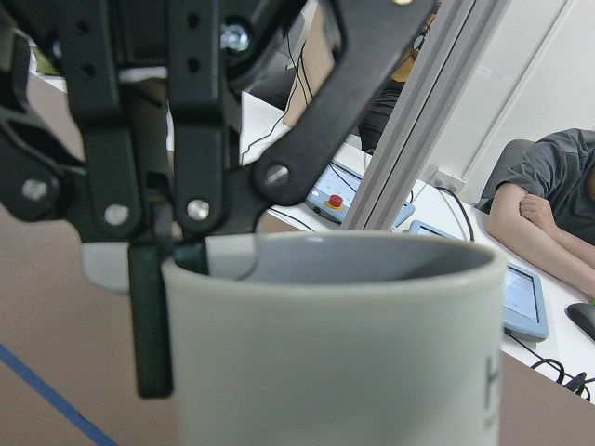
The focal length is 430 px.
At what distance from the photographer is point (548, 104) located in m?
2.118

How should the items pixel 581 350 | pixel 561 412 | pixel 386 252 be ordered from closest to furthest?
1. pixel 386 252
2. pixel 561 412
3. pixel 581 350

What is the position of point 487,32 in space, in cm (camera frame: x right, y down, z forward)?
(19.3, -19.3, 43.9)

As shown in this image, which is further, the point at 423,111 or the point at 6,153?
the point at 423,111

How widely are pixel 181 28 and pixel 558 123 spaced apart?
97.02 inches

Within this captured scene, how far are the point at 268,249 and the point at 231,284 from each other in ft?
0.206

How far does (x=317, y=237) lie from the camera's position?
163 millimetres

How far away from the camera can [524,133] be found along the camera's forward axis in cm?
221.1

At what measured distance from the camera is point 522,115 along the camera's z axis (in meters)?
2.178

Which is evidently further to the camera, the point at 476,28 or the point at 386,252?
the point at 476,28

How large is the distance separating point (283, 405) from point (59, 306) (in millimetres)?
421

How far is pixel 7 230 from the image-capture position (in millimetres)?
500

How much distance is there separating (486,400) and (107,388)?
0.367 metres

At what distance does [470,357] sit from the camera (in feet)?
0.348

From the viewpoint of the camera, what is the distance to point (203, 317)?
0.101 m

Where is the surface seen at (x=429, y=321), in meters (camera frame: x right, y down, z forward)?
(0.029, 0.023, 0.097)

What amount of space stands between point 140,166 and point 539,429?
0.569 meters

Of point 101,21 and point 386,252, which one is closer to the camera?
point 101,21

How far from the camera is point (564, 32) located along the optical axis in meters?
1.967

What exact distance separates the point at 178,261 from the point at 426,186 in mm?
1211

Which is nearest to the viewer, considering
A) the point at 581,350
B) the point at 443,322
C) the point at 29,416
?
the point at 443,322

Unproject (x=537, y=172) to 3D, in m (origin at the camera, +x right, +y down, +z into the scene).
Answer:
(0.633, -0.131, 1.137)

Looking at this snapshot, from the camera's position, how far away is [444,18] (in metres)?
0.452
